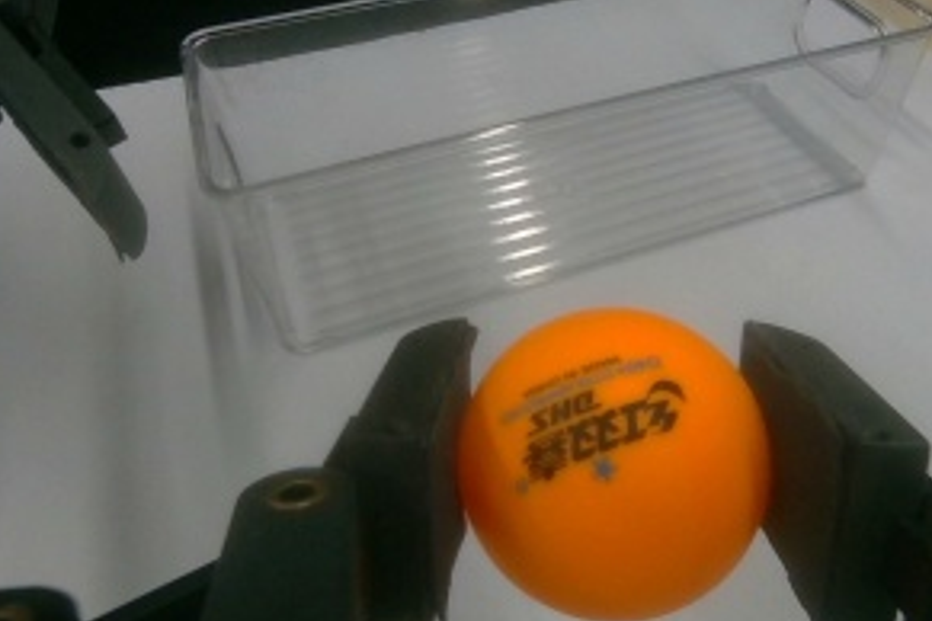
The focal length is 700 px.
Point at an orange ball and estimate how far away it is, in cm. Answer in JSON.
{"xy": [613, 468], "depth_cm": 6.4}
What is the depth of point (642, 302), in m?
0.260
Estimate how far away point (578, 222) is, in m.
0.254
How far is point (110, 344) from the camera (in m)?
0.247
